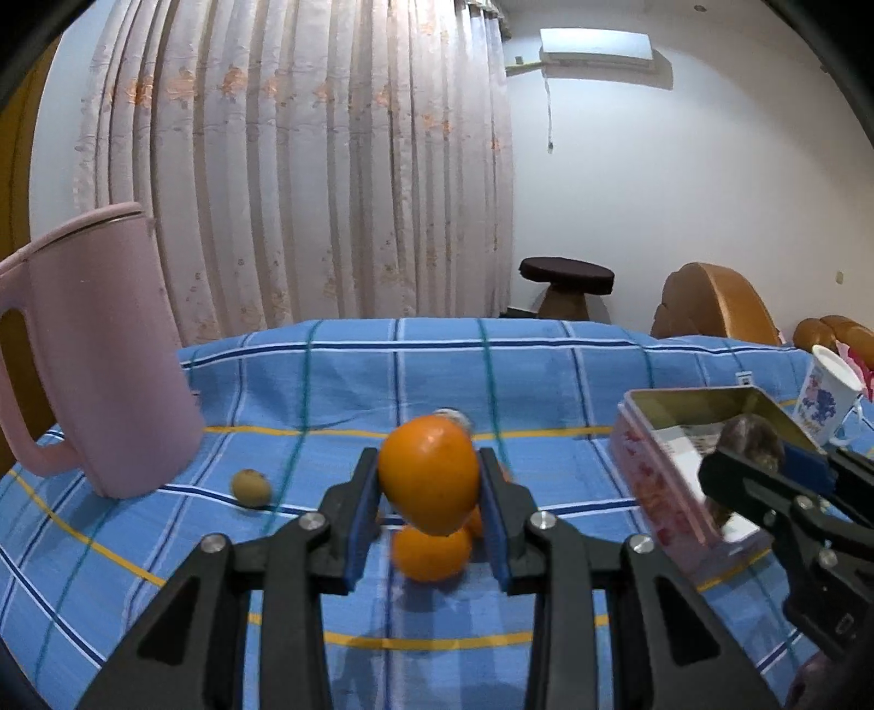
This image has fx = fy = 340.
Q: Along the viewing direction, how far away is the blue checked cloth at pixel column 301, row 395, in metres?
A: approximately 0.27 m
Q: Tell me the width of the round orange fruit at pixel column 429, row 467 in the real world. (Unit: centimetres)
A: approximately 3 cm
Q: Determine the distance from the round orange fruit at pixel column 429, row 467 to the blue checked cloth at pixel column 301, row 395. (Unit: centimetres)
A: approximately 21 cm
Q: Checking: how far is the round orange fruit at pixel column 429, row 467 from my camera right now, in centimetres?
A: approximately 10 cm
